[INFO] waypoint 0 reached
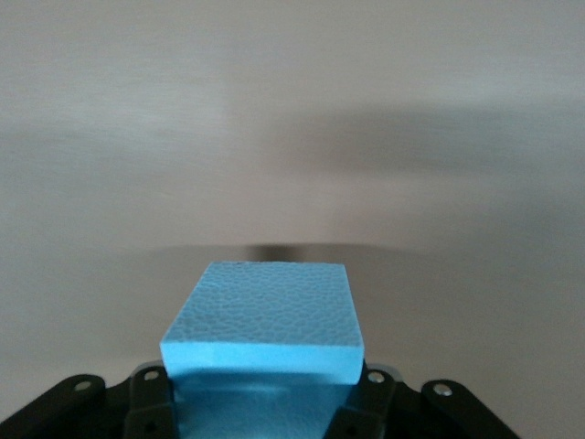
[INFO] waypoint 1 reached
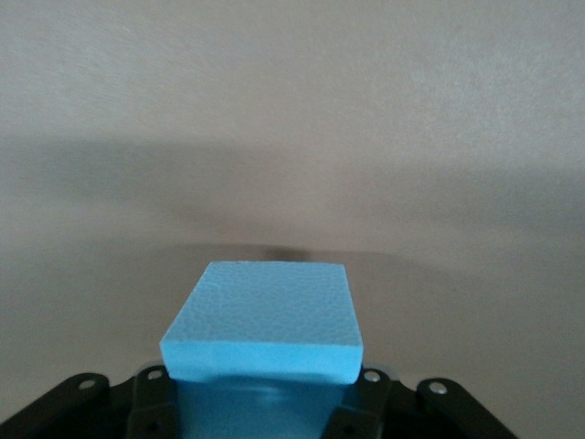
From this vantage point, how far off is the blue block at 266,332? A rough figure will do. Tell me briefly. It's 0.11 m away.
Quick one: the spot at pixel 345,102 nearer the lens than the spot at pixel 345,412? nope
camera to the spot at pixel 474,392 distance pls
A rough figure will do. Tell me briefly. Around 0.20 m.
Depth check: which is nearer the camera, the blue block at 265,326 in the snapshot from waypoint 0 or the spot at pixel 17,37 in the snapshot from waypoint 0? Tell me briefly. The closer one is the blue block at 265,326 in the snapshot from waypoint 0.
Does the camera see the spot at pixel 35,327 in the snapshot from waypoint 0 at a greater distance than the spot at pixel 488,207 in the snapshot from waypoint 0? yep
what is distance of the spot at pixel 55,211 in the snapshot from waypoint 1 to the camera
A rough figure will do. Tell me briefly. Approximately 0.18 m.
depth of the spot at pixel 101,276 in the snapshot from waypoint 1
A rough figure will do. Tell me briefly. That's 0.19 m.
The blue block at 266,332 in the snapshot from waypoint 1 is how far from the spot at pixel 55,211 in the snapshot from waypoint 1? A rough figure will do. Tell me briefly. Around 0.14 m.
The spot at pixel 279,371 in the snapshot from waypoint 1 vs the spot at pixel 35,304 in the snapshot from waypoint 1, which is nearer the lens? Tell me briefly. The spot at pixel 279,371 in the snapshot from waypoint 1, by the look of it.
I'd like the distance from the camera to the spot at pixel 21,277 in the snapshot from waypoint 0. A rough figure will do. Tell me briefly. Roughly 0.21 m from the viewpoint.
